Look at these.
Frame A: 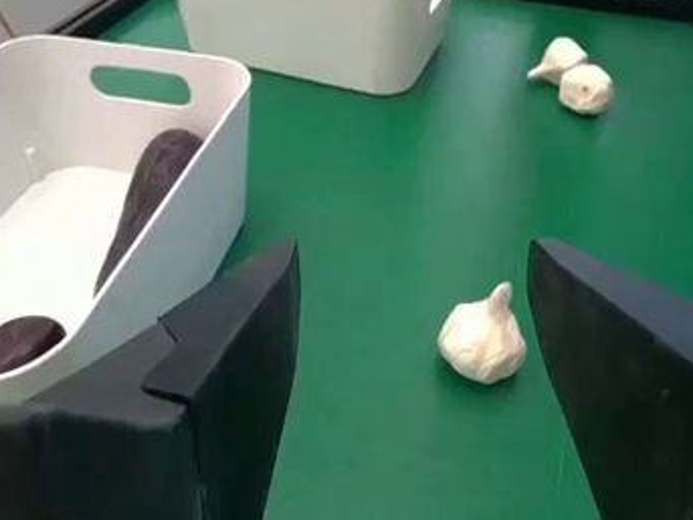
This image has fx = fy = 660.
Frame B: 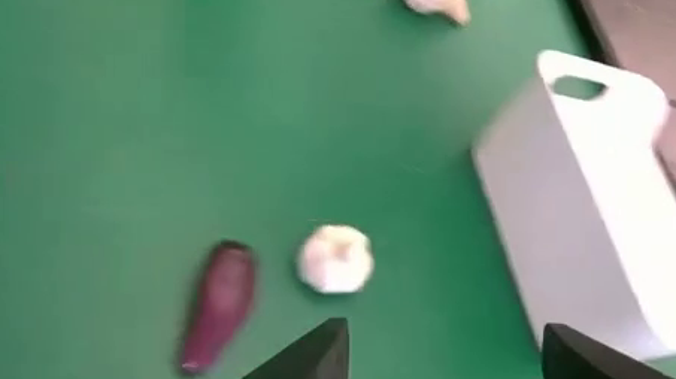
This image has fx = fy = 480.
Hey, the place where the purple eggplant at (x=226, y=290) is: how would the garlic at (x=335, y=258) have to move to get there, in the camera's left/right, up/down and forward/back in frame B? Left: 4.2 cm, down: 1.3 cm, back: 2.7 cm
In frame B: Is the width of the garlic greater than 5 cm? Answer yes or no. No
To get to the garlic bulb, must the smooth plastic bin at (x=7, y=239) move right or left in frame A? Right
